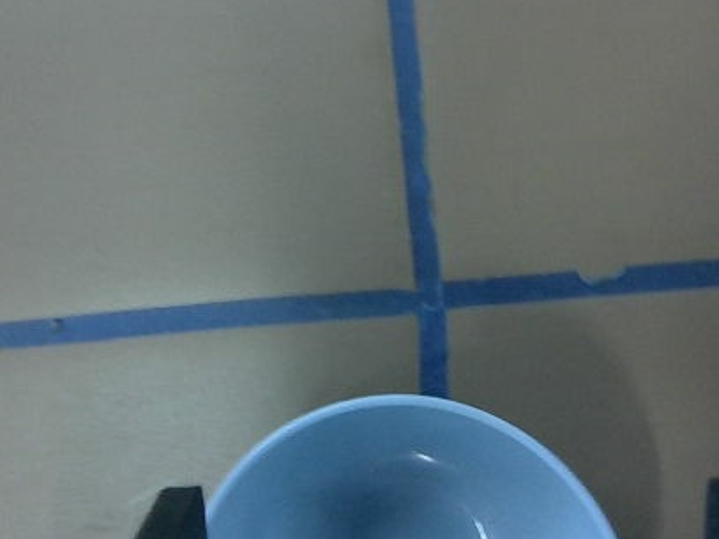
> Question for the scene: gripper goes 0.06 metres ahead in its facing direction — is the blue bowl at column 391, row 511 still beyond it? Yes or no?
yes
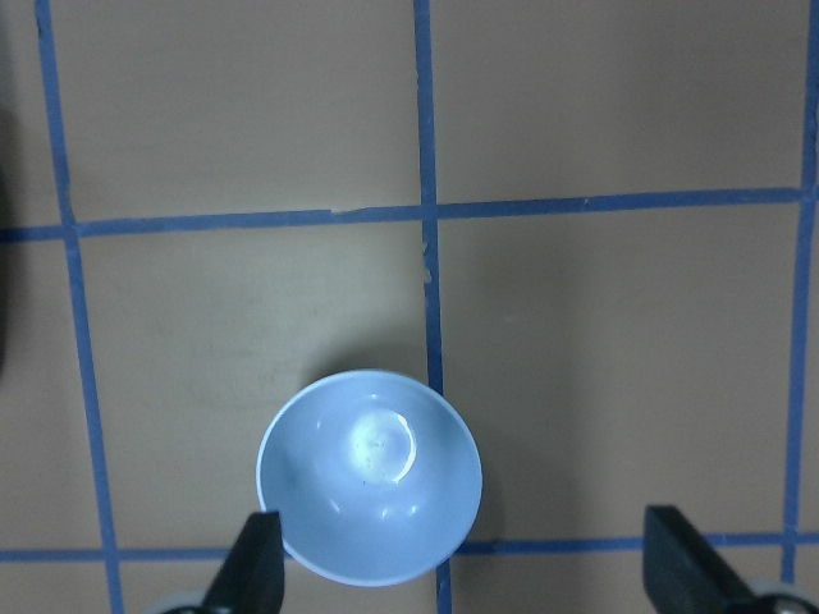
> Question for the scene: gripper goes 0.5 metres ahead in its facing direction — is the blue bowl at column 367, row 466 still beyond it? Yes or no?
no
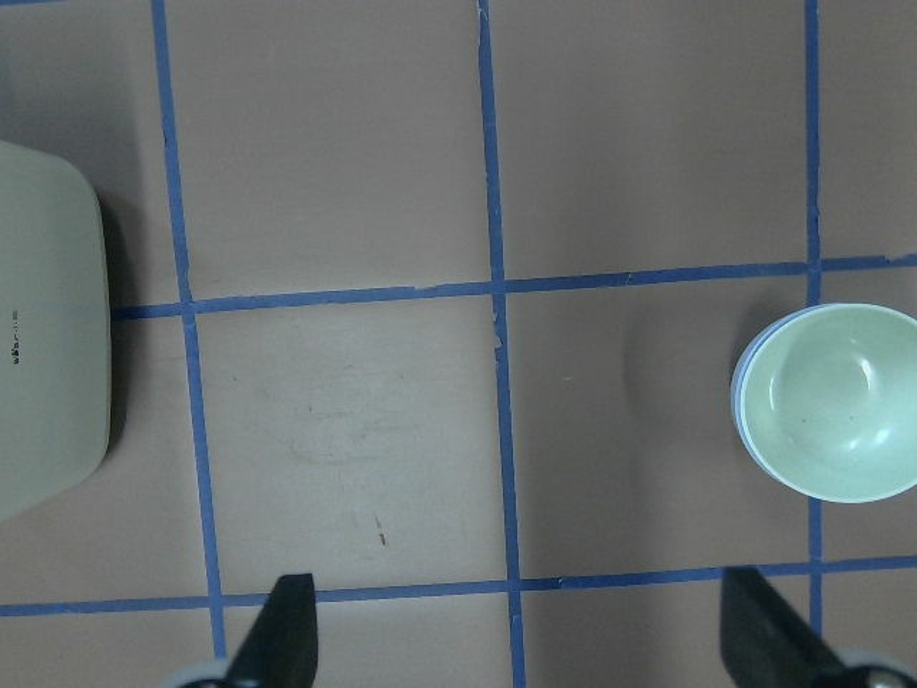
> Question for the scene: gripper goes 0.16 metres ahead in its facing direction — is the green bowl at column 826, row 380 still beyond it? Yes or no?
yes
